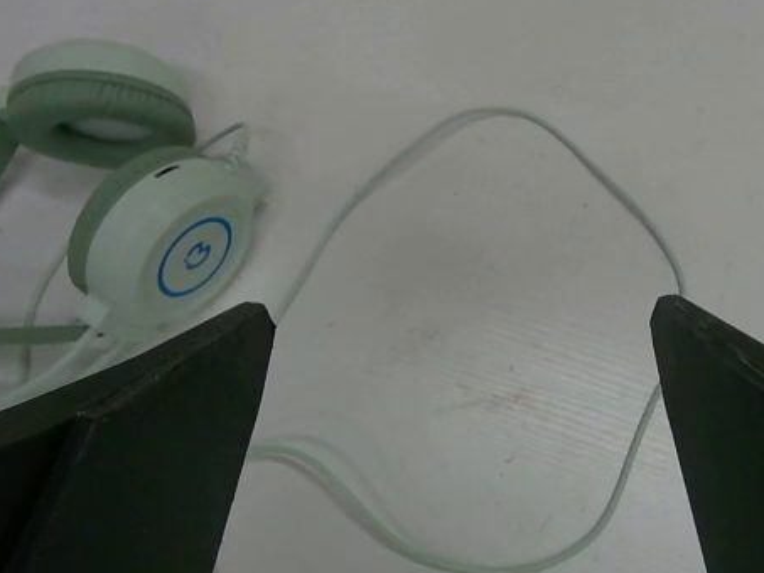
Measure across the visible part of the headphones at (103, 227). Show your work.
Real size ≈ 16.4 cm
Endpoints: (103, 41), (103, 332)
Size in the image = 332 - 41 = 291 px
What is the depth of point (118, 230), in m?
0.326
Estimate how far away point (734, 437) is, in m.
0.102
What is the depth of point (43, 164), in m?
0.445
